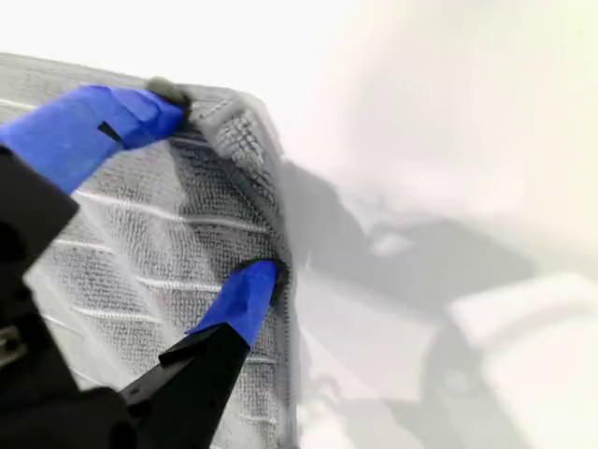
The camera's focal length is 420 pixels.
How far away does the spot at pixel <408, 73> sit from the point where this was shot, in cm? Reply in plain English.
The depth is 9.3 cm.
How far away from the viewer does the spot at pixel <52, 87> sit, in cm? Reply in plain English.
Roughly 13.8 cm.
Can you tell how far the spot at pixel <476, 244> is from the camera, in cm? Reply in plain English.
Its depth is about 10.4 cm.
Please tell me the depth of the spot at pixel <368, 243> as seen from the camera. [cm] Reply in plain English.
Roughly 11.6 cm from the viewpoint.
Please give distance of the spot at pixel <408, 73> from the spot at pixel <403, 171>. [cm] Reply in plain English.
roughly 2.3 cm
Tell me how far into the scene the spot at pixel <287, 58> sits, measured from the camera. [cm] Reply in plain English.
That's 10.2 cm.
